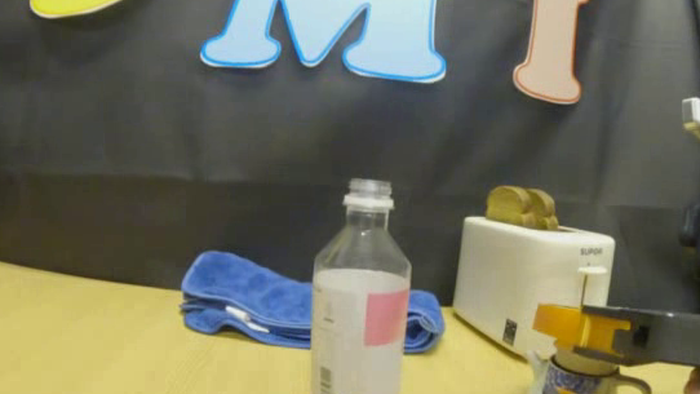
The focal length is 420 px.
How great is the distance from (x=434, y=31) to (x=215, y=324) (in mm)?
582

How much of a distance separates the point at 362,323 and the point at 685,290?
29.18 inches

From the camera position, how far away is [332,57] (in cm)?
61.0

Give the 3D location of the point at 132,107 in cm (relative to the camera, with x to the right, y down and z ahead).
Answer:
(-36.9, -17.0, 60.7)

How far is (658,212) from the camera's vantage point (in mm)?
598

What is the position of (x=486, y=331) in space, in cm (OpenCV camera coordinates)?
(17.8, 20.5, 50.3)

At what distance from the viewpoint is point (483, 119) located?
2.013 feet

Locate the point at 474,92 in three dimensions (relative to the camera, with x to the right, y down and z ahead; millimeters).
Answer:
(189, -190, 608)

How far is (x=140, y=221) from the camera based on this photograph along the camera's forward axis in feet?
2.038

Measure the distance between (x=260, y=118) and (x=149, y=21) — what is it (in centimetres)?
31.2

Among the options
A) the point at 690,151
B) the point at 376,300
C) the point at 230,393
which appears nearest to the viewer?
the point at 376,300

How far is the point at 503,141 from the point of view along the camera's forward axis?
0.616m

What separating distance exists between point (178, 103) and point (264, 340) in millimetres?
422

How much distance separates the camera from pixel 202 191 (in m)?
0.617

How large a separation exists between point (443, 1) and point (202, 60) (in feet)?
1.328

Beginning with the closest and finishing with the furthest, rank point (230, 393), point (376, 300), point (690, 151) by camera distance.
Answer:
point (376, 300), point (230, 393), point (690, 151)

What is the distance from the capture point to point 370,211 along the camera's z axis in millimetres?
278

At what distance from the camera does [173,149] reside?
61.0cm

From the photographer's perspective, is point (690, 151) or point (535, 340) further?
point (690, 151)

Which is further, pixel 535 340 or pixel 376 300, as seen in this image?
pixel 535 340

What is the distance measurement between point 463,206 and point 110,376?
1.793 feet

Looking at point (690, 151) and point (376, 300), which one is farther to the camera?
point (690, 151)

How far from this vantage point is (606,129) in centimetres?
61.2
